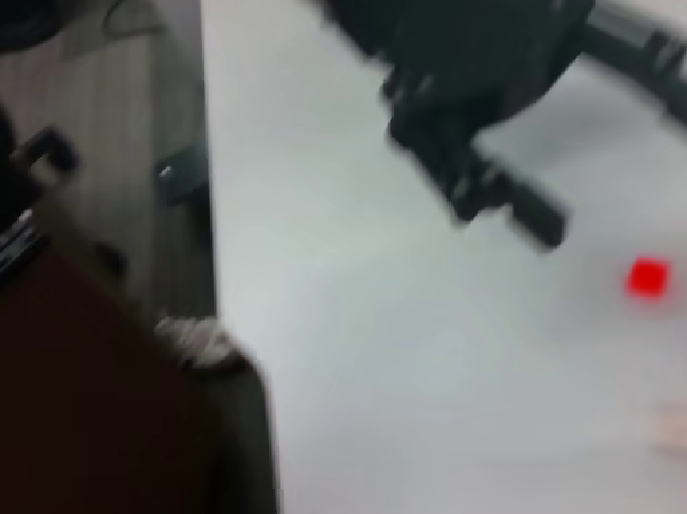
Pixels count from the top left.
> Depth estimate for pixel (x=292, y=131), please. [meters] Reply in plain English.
It's about 0.537m away.
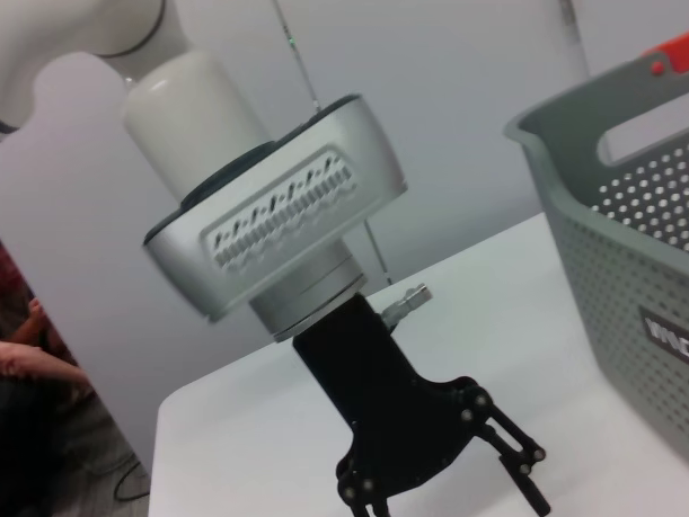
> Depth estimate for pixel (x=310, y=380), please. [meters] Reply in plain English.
It's about 0.653m away.
